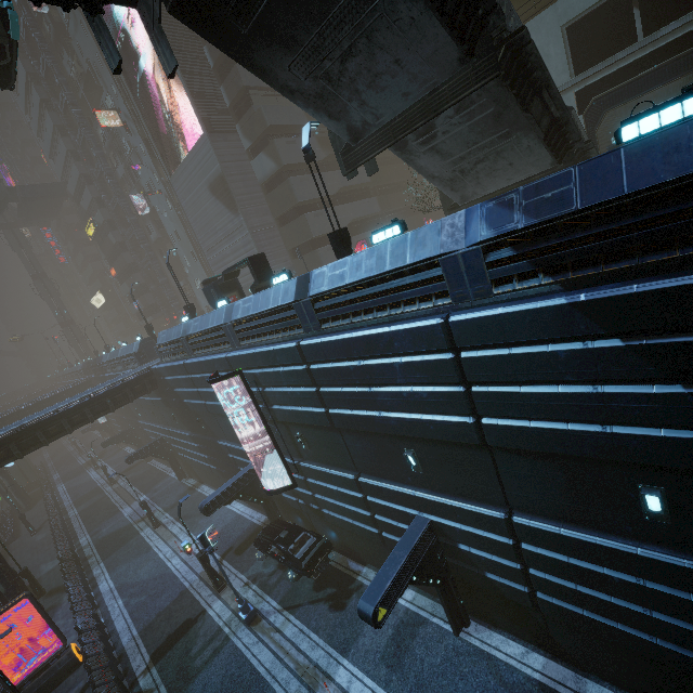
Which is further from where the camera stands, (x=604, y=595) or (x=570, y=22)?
(x=570, y=22)

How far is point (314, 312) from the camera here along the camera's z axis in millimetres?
11898

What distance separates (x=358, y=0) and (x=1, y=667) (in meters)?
33.8

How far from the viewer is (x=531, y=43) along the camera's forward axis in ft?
30.4

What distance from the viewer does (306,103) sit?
10.0 m

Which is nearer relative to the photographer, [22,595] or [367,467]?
[367,467]

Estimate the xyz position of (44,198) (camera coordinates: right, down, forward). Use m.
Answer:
(-43.71, -21.42, 50.22)

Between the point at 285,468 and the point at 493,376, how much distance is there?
12.2m

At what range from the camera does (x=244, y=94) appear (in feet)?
92.5

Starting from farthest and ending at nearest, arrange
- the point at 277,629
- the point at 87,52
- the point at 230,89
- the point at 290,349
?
the point at 87,52
the point at 230,89
the point at 277,629
the point at 290,349

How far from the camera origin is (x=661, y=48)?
16875 mm

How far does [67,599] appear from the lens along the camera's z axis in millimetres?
21438

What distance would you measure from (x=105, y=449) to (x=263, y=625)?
176ft

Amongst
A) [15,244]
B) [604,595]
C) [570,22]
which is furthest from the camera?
[15,244]

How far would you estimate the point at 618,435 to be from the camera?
686 centimetres

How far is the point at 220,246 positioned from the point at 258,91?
13.3m

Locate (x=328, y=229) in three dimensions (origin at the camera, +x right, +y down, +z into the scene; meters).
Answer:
(-1.58, -10.37, 30.59)

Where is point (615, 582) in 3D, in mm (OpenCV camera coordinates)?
(6461, 5655, 8320)

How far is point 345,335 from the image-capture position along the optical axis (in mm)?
10805

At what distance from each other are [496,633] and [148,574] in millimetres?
21576

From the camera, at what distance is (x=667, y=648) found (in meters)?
8.19

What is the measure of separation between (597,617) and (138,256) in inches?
2176
